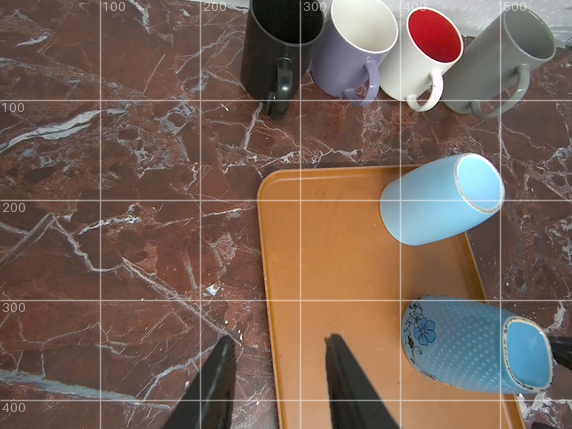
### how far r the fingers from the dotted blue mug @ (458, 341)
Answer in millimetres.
236 mm

